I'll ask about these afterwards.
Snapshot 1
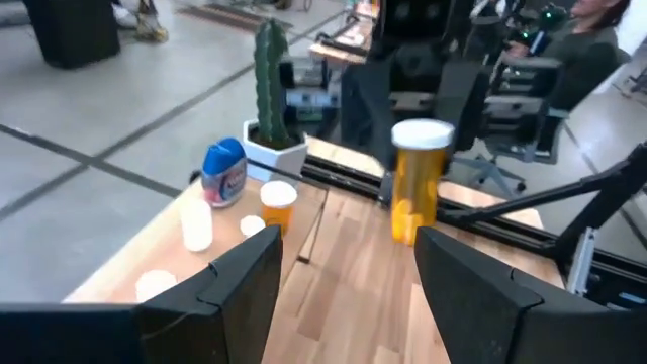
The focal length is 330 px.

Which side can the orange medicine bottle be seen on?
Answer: right
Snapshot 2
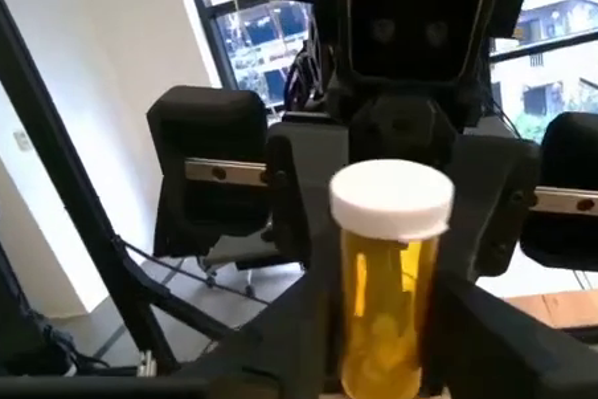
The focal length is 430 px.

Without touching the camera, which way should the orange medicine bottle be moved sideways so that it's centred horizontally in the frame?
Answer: left
